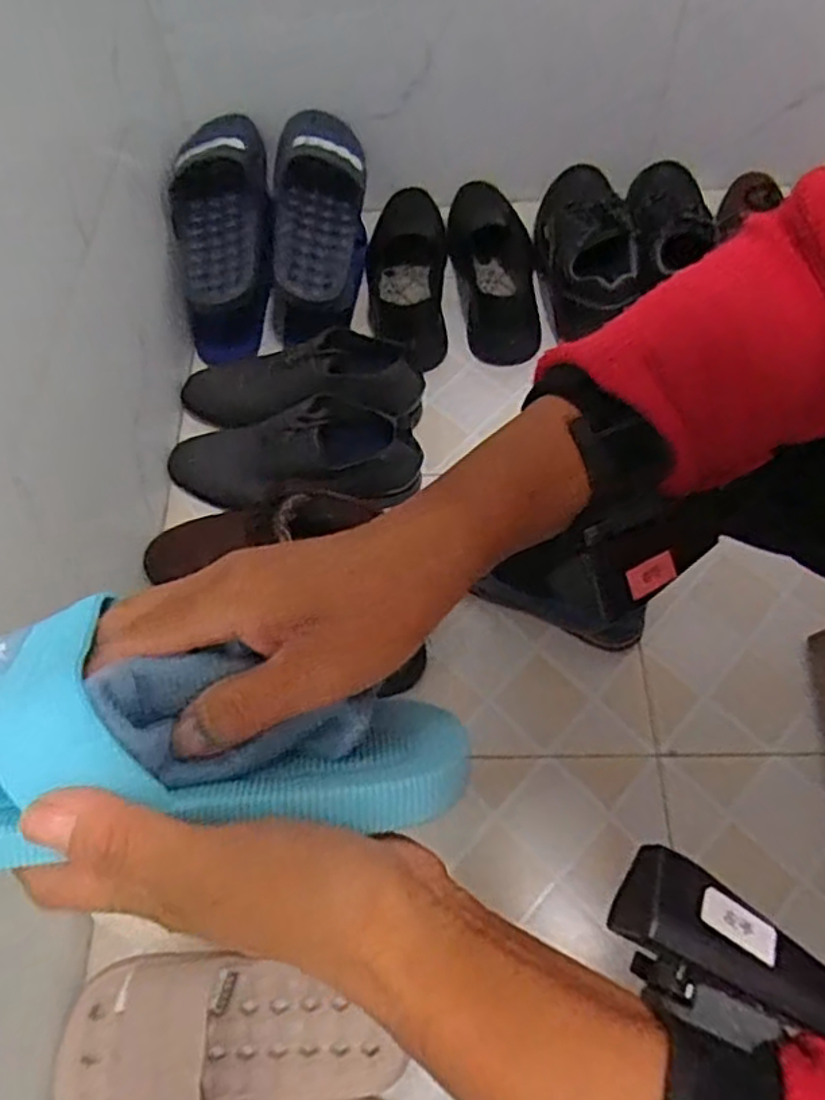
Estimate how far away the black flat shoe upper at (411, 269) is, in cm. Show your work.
Endpoints: (418, 188), (417, 371)
Physical size ≈ 23.2 cm
Size in pixels = sqrt((418 - 417)^2 + (371 - 188)^2) = 183 px
Focal length ≈ 770 px
Distance = focal length * physical size / size in pixels = 770 * 23.2 / 183 = 97.6 cm
